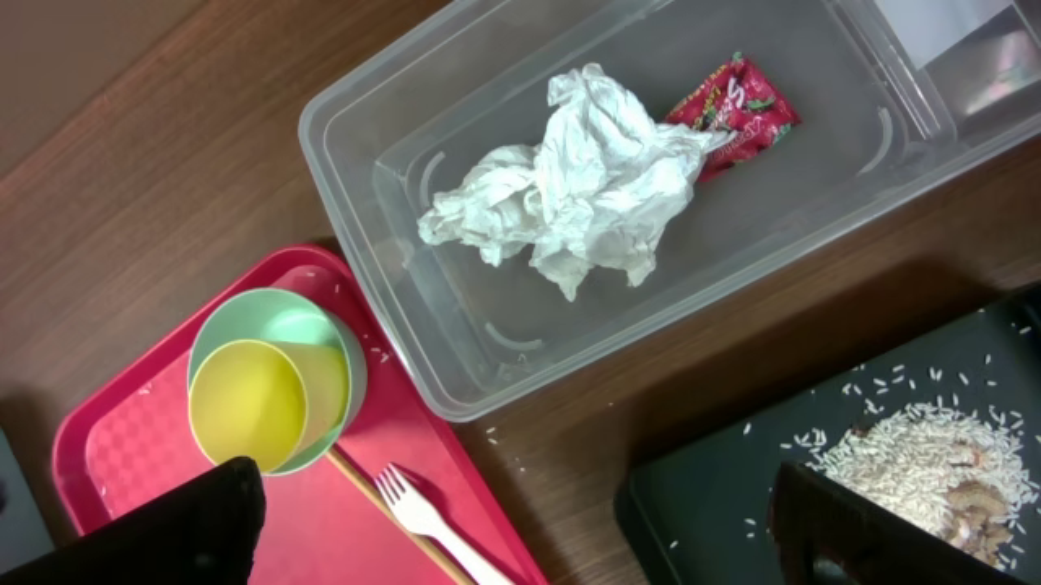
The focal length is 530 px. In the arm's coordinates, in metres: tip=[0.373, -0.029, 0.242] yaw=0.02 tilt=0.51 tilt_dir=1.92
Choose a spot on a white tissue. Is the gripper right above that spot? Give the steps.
White tissue: pixel (579, 195)
Going straight down, the gripper lands at: (586, 363)
Gap right in the image ≈ -0.002 m
Gap up in the image ≈ 0.100 m
Image right, in the arm's axes = (cos(yaw), sin(yaw)) = (cos(0.02), sin(0.02)) = (1.000, 0.020)
Image up, in the arm's axes = (-sin(yaw), cos(yaw)) = (-0.020, 1.000)
Move = gap right × image right + gap up × image up = -0.002 × (1.000, 0.020) + 0.100 × (-0.020, 1.000) = (-0.004, 0.100) m
Target = tip + move = (0.373, -0.029) + (-0.004, 0.100) = (0.369, 0.071) m
Length of the move = √((-0.004)² + 0.100²) = 0.100 m
Lined up (within 0.02 m)? 0.100 ≥ 0.02, so no
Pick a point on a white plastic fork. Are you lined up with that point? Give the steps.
White plastic fork: pixel (417, 514)
Going straight down, the gripper lands at: (586, 363)
Gap right in the image ≈ -0.114 m
Gap up in the image ≈ -0.104 m
Image right, in the arm's axes = (cos(yaw), sin(yaw)) = (cos(0.02), sin(0.02)) = (1.000, 0.020)
Image up, in the arm's axes = (-sin(yaw), cos(yaw)) = (-0.020, 1.000)
Move = gap right × image right + gap up × image up = -0.114 × (1.000, 0.020) + (-0.104) × (-0.020, 1.000) = (-0.112, -0.106) m
Target = tip + move = (0.373, -0.029) + (-0.112, -0.106) = (0.261, -0.135) m
Length of the move = √((-0.112)² + (-0.106)²) = 0.154 m
Lined up (within 0.02 m)? 0.154 ≥ 0.02, so no
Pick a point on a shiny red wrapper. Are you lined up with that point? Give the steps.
Shiny red wrapper: pixel (739, 104)
Going straight down, the gripper lands at: (586, 363)
Gap right in the image ≈ 0.090 m
Gap up in the image ≈ 0.154 m
Image right, in the arm's axes = (cos(yaw), sin(yaw)) = (cos(0.02), sin(0.02)) = (1.000, 0.020)
Image up, in the arm's axes = (-sin(yaw), cos(yaw)) = (-0.020, 1.000)
Move = gap right × image right + gap up × image up = 0.090 × (1.000, 0.020) + 0.154 × (-0.020, 1.000) = (0.087, 0.156) m
Target = tip + move = (0.373, -0.029) + (0.087, 0.156) = (0.460, 0.127) m
Length of the move = √(0.087² + 0.156²) = 0.179 m
Lined up (within 0.02 m)? 0.179 ≥ 0.02, so no
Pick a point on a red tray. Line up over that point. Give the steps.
Red tray: pixel (127, 455)
Going straight down, the gripper lands at: (586, 363)
Gap right in the image ≈ -0.356 m
Gap up in the image ≈ -0.080 m
Image right, in the arm's axes = (cos(yaw), sin(yaw)) = (cos(0.02), sin(0.02)) = (1.000, 0.020)
Image up, in the arm's axes = (-sin(yaw), cos(yaw)) = (-0.020, 1.000)
Move = gap right × image right + gap up × image up = -0.356 × (1.000, 0.020) + (-0.080) × (-0.020, 1.000) = (-0.354, -0.087) m
Target = tip + move = (0.373, -0.029) + (-0.354, -0.087) = (0.019, -0.116) m
Length of the move = √((-0.354)² + (-0.087)²) = 0.365 m
Lined up before the move (within 0.02 m)? 0.365 ≥ 0.02, so no
